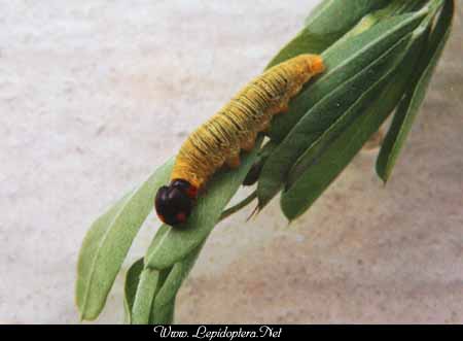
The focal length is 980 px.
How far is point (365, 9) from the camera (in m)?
0.171
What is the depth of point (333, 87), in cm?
16.7
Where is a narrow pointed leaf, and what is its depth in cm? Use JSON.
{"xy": [333, 98], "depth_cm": 16.3}
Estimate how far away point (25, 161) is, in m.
0.211
